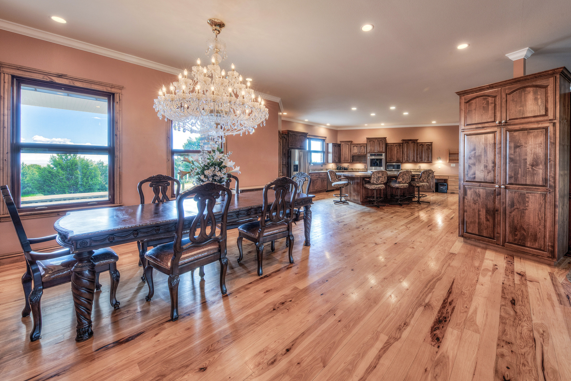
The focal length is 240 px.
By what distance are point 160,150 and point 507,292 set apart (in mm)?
4945

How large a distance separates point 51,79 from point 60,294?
8.92ft

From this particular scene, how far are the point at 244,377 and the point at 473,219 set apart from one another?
372 centimetres

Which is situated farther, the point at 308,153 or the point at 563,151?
the point at 308,153

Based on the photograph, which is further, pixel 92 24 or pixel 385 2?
pixel 92 24

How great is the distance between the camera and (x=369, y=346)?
63.7 inches

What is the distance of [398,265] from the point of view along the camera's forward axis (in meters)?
2.83

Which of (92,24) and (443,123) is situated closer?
(92,24)

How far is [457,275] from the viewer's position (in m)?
2.53

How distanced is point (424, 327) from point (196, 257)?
6.33ft

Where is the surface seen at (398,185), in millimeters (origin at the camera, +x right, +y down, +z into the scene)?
(3317, -174, 6664)

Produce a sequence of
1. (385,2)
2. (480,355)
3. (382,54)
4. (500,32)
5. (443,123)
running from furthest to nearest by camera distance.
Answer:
(443,123), (382,54), (500,32), (385,2), (480,355)

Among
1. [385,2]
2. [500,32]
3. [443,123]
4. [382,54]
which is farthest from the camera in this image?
[443,123]

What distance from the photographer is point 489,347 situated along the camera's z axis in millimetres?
1559

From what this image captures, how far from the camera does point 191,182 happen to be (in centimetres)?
413

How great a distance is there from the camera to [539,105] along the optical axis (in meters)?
2.67

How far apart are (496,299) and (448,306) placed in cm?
51

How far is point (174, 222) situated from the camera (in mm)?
2161

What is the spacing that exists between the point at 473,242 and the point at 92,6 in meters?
5.66

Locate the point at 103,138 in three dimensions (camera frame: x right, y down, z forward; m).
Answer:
(-2.68, -0.79, 3.66)

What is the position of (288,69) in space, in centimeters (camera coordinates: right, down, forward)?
(8, -213, 406)

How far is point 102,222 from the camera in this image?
2.04 metres

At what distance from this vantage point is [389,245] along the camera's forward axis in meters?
3.52
